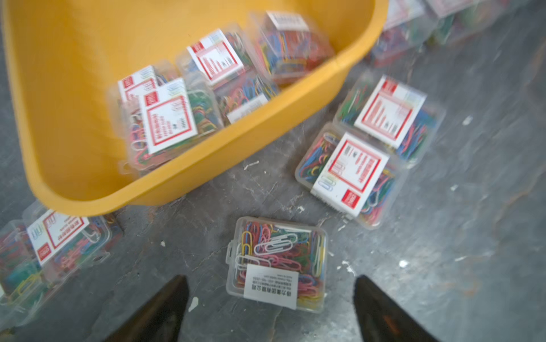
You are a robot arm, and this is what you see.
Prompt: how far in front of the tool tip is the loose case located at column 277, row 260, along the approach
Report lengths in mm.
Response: roughly 31 millimetres

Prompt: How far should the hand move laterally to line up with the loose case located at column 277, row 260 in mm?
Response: right 4 millimetres

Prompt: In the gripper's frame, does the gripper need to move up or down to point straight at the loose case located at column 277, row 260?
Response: down

